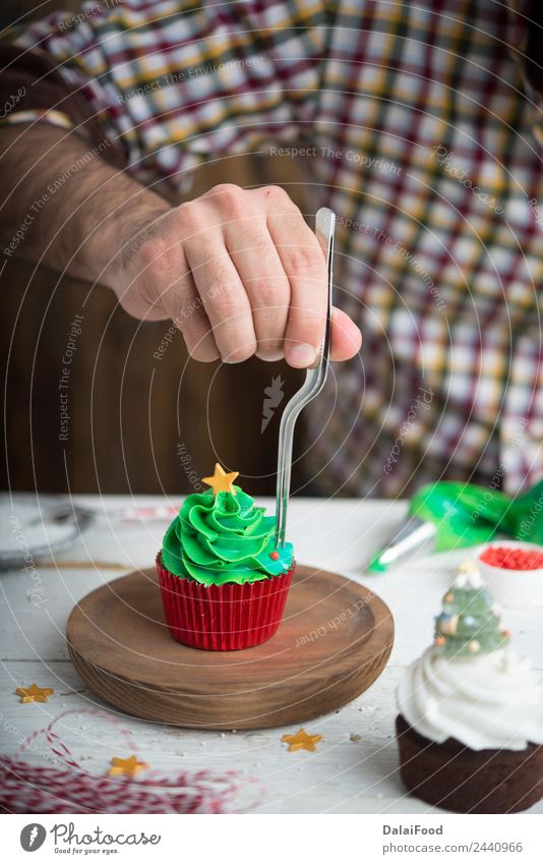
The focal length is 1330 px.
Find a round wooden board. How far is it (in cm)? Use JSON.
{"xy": [232, 682], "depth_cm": 62.7}
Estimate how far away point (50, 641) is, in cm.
70.2
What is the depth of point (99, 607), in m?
0.70
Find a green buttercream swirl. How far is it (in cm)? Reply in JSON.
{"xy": [223, 540], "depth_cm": 66.9}
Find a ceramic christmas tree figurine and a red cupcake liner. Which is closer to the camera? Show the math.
Ceramic christmas tree figurine: pixel (469, 618), depth ≈ 57.7 cm
Red cupcake liner: pixel (223, 611), depth ≈ 66.8 cm
Depths: 57.7 < 66.8
Closer to the camera: ceramic christmas tree figurine
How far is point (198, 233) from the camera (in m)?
0.68
